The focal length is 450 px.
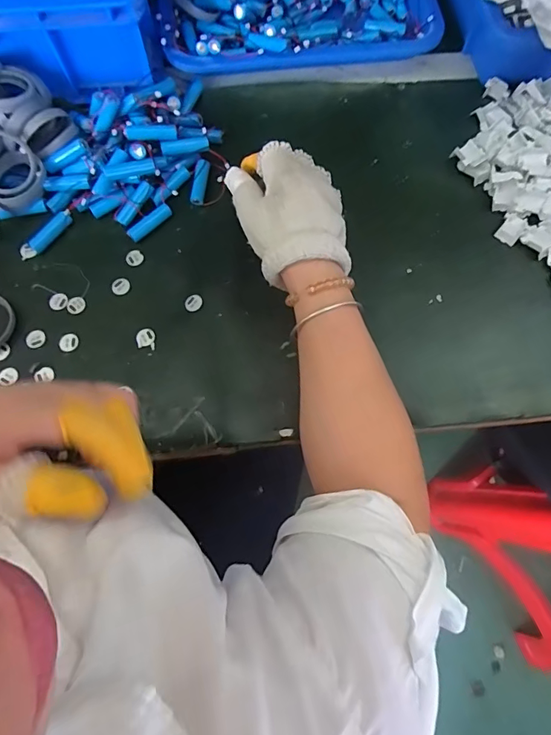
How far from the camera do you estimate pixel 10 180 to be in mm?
446

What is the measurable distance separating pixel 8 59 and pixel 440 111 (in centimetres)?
46.6

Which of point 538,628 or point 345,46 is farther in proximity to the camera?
point 538,628

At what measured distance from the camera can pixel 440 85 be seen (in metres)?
0.504

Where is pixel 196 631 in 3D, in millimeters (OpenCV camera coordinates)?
(-32, 108, 197)

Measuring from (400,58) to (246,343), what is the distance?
392 millimetres

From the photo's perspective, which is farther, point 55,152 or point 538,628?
point 538,628

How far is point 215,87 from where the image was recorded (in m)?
0.492

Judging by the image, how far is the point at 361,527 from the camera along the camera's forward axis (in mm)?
293

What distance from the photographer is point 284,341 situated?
423 mm

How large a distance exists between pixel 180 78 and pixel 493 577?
3.697ft

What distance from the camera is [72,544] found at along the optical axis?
0.249 meters

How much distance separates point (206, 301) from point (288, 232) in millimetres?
119

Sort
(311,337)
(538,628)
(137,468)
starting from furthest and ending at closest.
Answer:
1. (538,628)
2. (311,337)
3. (137,468)

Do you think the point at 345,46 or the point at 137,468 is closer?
the point at 137,468

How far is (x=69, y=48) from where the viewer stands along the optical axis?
1.373 ft

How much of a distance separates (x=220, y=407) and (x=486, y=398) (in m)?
0.242

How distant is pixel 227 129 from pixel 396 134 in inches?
7.56

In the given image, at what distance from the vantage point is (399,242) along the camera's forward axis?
450 millimetres

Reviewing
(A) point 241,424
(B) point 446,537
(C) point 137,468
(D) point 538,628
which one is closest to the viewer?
(C) point 137,468

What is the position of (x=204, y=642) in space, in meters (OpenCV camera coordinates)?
(-0.029, 0.110, 0.194)

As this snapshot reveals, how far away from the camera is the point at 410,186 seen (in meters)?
0.472

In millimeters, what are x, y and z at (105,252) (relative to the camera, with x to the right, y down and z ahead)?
(-170, -118, 441)
